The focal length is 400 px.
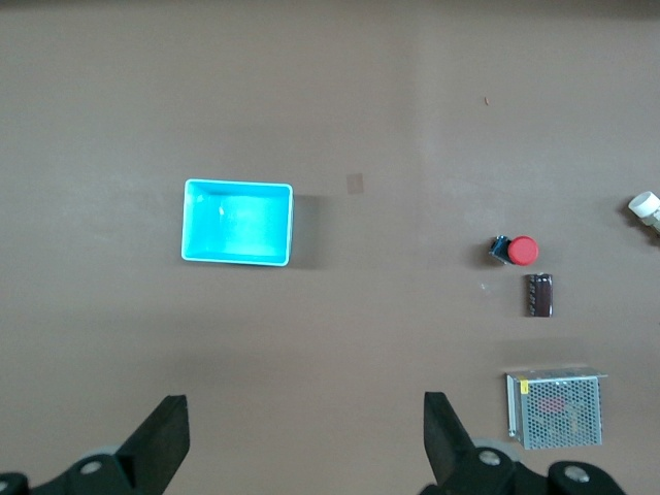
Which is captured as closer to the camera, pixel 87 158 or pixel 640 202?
pixel 640 202

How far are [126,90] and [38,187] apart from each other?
0.20 m

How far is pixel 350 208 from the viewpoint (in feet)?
1.93

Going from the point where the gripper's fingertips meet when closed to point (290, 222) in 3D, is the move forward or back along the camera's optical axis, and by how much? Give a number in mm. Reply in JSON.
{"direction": "forward", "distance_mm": 370}

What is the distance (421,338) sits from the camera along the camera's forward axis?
59.0cm

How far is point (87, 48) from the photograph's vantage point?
0.59 m

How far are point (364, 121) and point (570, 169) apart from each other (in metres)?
0.31

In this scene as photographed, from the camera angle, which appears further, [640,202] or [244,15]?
[244,15]

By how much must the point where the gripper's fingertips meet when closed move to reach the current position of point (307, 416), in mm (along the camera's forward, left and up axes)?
(430, 28, -182)

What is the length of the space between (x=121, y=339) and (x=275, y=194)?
0.32 meters

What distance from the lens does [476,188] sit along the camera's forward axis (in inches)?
23.01

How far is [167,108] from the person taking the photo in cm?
59.2

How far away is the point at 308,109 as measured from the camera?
58.8 cm

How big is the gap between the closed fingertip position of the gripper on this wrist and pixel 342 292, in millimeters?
428

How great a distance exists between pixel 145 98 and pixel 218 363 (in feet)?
1.35

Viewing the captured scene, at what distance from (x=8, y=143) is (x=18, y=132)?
2.2 cm

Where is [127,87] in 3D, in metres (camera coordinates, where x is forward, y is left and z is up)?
(0.593, 0.308, 0.247)

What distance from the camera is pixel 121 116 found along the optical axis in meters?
0.59

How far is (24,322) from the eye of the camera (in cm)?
60.2

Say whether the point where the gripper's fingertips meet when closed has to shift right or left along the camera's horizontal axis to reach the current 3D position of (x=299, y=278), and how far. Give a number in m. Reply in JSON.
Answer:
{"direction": "left", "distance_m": 0.039}

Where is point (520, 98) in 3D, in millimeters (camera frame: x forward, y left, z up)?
(580, -274, 225)

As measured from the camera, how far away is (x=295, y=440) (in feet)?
1.95

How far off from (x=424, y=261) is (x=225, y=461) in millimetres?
423

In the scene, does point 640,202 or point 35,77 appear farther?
point 35,77

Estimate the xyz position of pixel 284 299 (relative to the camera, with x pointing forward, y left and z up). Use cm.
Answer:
(59.3, 7.3, -7.0)
